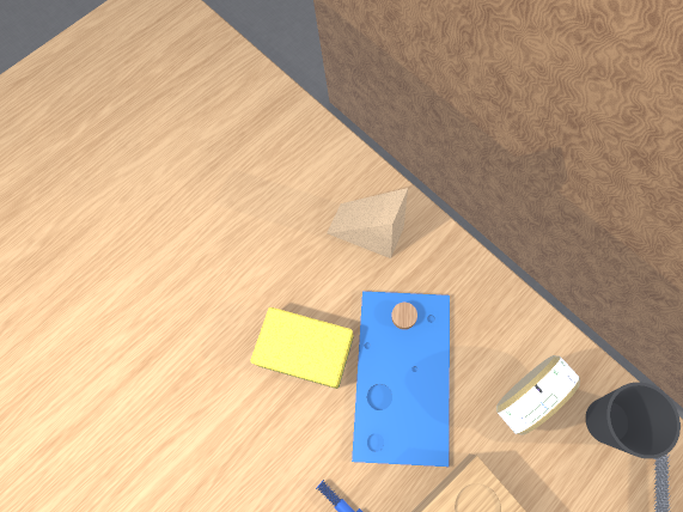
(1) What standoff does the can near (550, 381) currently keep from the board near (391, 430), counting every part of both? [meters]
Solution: 0.05 metres
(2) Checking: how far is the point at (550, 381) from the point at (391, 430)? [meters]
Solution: 0.17 metres
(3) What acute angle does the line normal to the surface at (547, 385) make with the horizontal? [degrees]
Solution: 87 deg
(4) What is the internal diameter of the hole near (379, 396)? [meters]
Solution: 0.03 metres
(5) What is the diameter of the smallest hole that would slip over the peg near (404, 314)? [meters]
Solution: 0.03 metres
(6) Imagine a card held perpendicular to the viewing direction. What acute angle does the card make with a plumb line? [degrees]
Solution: 72 deg
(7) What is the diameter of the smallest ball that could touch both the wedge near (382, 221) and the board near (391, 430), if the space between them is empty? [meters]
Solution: 0.04 metres
